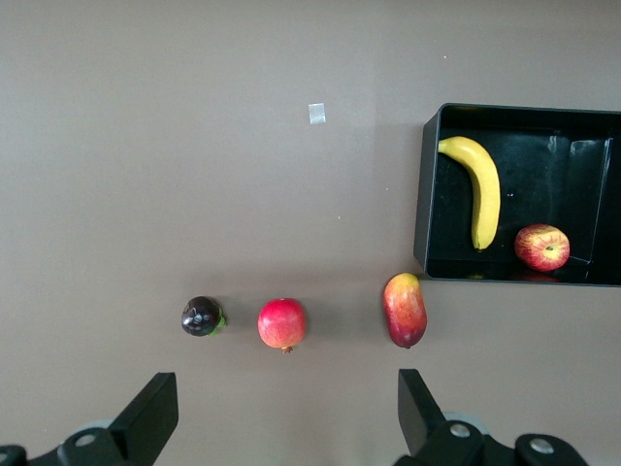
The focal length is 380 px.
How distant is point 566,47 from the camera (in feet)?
1.895

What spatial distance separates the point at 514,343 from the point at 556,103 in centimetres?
40.3

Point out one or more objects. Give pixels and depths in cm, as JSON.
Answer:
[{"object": "red-yellow mango", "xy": [405, 310], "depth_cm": 58.6}, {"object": "red pomegranate", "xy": [283, 324], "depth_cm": 57.4}, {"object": "box", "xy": [564, 137], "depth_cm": 59.8}, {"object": "small dark fruit", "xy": [203, 316], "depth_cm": 59.0}]

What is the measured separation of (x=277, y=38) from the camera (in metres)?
0.574

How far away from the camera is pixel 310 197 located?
61.1cm

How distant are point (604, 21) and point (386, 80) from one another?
33.9 cm

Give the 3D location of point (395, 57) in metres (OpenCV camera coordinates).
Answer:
(0.127, -0.278, 0.580)

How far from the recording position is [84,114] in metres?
0.591

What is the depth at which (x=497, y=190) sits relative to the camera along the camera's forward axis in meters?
0.575

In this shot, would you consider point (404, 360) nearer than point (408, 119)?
No

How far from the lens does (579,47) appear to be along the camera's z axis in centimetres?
57.8

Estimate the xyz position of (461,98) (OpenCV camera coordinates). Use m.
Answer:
(0.234, -0.219, 0.591)

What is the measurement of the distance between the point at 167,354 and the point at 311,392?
0.262 m

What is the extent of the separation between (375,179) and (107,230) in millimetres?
449

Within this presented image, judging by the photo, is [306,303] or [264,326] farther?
[306,303]

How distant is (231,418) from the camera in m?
0.672

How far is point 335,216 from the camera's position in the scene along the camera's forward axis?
616 millimetres
